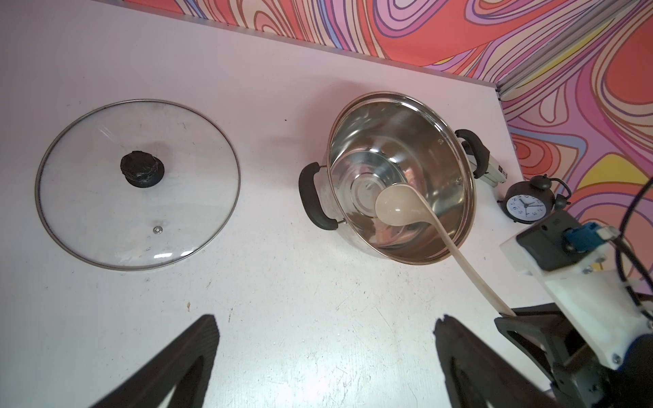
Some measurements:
[request] gripper to the steel pot at (424, 141): go left or go right?
[reply] Right
[request] What forward distance along the tool axis separates the fingertips from the steel pot at (424, 141)? Measure in centimeters.
[reply] About 35.4 centimeters
